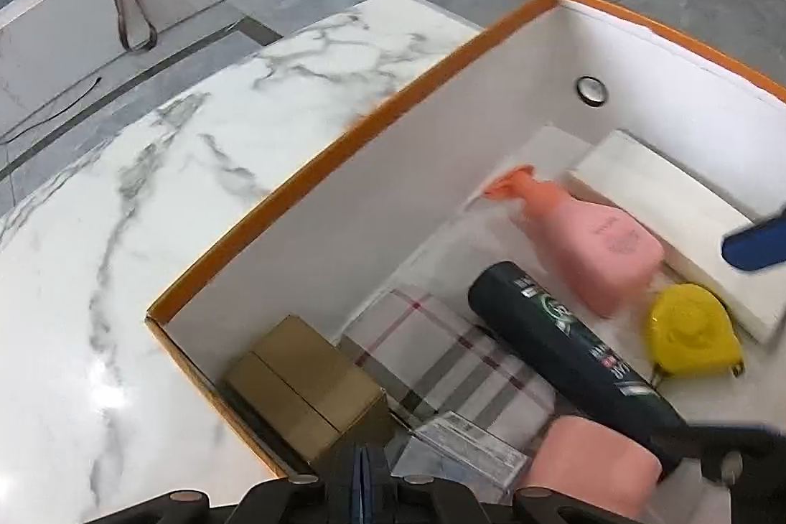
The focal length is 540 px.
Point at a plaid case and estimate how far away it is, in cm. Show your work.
Pixel: (434, 364)
Edge pixels: (362, 313), (529, 442)
Size in the image = sqrt((529 - 362)**2 + (442 - 313)**2) = 211 px
Actual size ~ 11.0 cm
Depth = focal length * actual size / size in the image = 540 * 11.0 / 211 = 28.2 cm
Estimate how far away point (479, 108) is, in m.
0.260
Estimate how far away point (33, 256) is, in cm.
39.1
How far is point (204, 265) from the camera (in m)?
0.199
